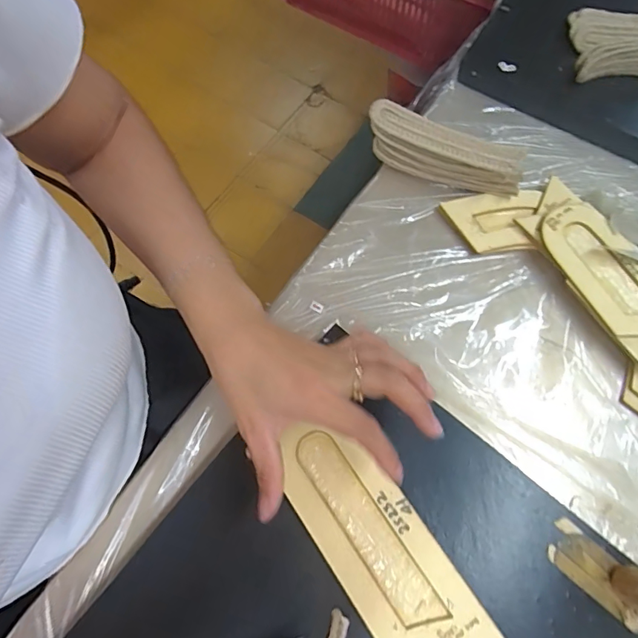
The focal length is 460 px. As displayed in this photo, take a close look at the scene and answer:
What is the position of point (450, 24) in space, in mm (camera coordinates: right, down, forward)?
(253, -563, 855)

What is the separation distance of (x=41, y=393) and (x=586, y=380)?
39.2 cm

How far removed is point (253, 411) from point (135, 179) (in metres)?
0.19

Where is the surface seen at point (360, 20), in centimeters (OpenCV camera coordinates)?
(9.2, -64.6, 98.3)

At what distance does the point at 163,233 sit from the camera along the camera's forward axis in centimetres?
33.5

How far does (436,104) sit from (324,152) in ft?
2.95

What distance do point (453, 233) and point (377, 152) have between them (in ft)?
0.37

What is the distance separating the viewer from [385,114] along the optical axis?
0.42 meters

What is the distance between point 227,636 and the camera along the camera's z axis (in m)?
0.31

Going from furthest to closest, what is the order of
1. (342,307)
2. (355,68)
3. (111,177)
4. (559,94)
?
(355,68)
(559,94)
(342,307)
(111,177)

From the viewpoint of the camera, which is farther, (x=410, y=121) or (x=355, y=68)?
(x=355, y=68)

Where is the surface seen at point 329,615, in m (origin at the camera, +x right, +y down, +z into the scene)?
(0.008, 0.200, 0.310)

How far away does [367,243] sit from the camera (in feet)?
1.43

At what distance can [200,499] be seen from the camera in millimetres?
360

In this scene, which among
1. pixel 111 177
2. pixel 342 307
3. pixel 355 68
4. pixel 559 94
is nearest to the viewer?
pixel 111 177

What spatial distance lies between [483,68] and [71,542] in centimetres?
56.1

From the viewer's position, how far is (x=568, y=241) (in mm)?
404

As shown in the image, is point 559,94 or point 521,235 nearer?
point 521,235

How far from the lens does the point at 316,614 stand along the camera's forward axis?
1.025ft

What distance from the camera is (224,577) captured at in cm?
33.5

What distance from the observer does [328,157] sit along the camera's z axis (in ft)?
4.42

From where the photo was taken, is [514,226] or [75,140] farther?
[514,226]

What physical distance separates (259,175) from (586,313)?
1.10 meters
